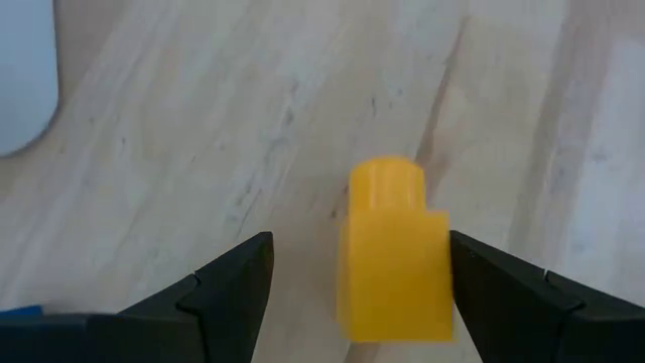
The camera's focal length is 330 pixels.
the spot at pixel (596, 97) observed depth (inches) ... 5.9
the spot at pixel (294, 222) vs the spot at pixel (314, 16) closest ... spot at pixel (294, 222)
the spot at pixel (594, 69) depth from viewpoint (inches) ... 6.0
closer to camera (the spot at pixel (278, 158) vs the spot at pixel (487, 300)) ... spot at pixel (487, 300)
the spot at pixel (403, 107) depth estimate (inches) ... 5.5
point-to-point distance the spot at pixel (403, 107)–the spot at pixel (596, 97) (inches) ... 3.7
